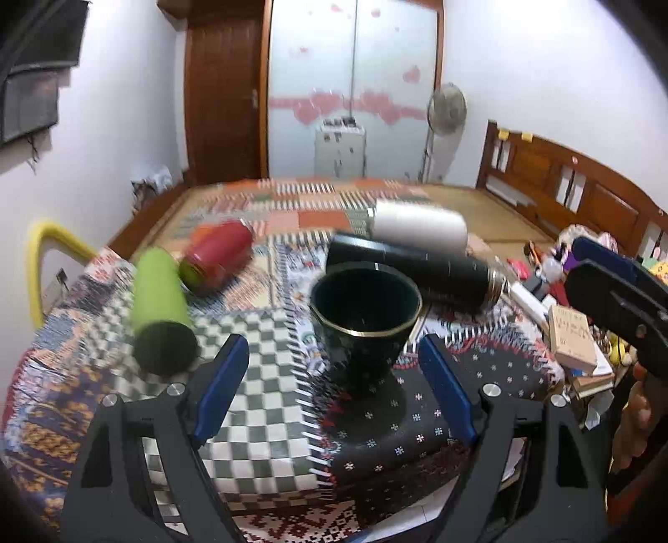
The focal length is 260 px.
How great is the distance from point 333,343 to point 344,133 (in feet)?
5.836

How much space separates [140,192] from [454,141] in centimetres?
245.6

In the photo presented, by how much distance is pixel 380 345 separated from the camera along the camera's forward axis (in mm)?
142

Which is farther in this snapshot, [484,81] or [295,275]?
[484,81]

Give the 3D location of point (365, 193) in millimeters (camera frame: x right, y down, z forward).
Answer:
(149, -366, 1194)

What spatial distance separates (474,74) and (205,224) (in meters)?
2.065

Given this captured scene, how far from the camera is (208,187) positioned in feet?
4.102

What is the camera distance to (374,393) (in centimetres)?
19.3

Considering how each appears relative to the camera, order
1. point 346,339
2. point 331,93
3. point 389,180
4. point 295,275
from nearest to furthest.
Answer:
point 346,339 < point 295,275 < point 389,180 < point 331,93

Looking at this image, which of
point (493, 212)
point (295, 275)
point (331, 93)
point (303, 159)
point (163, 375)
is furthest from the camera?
point (303, 159)

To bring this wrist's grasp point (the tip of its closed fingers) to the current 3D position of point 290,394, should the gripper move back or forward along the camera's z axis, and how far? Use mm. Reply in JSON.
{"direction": "forward", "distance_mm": 60}

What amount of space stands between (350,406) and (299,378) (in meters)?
0.051

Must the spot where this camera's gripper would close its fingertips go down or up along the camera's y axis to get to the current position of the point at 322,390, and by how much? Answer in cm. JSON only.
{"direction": "down", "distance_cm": 6.5}

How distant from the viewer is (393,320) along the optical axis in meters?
0.192

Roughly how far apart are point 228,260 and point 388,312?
207 millimetres

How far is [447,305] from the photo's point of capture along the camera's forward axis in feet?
0.912

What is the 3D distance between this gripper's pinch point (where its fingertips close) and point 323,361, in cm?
10.2

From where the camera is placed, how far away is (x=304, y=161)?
2.051 m

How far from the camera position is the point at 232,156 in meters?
2.390

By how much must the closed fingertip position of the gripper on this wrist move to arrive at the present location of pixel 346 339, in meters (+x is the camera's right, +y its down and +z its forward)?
(0.007, 0.005, 0.010)

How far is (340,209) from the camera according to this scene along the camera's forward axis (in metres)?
1.005

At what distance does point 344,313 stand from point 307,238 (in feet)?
2.025

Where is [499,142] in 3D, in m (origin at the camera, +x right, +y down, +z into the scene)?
(1.083, -0.834, 1.278)

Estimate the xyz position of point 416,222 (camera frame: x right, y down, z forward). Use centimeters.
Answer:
(10.4, -6.0, 31.2)

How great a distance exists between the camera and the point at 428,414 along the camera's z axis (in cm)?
17.2

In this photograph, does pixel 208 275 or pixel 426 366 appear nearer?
pixel 426 366

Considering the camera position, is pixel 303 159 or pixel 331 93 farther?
pixel 303 159
